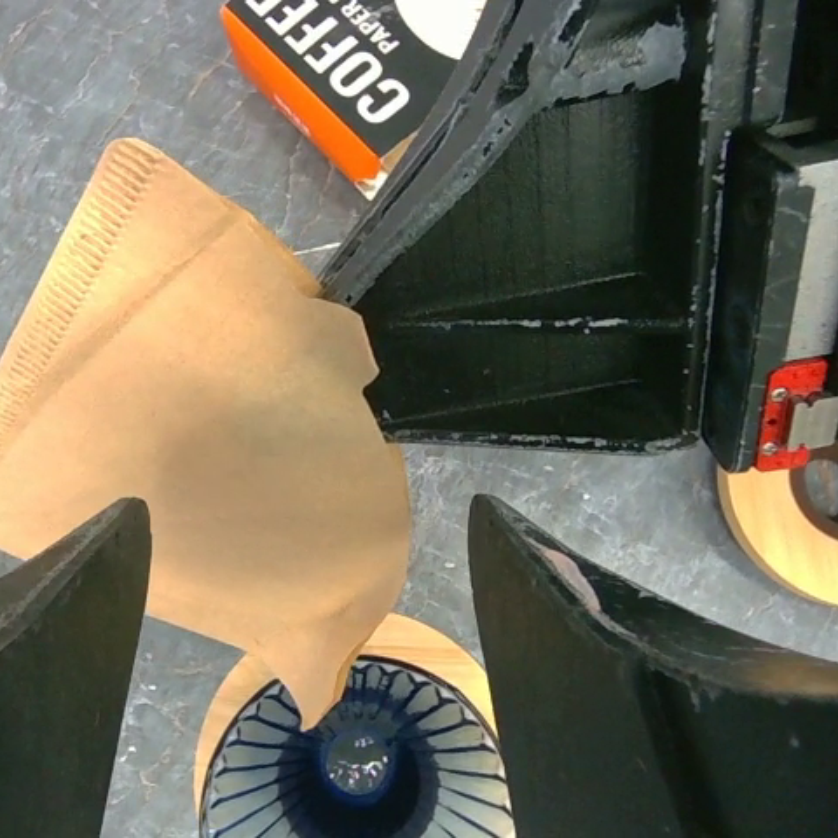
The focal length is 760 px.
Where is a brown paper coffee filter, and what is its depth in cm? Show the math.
Pixel: (171, 397)
Edges: (19, 322), (408, 531)
Size in the image = √((408 − 19)² + (531 − 322)²) = 442 px
True size ≈ 8.6 cm
Depth = focal length × true size ÷ size in the image = 760 × 8.6 ÷ 442 = 14.8 cm
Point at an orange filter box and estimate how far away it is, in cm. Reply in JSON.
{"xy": [348, 60], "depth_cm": 39.0}
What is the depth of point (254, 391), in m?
0.14
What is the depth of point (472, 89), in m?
0.12
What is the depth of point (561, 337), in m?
0.13
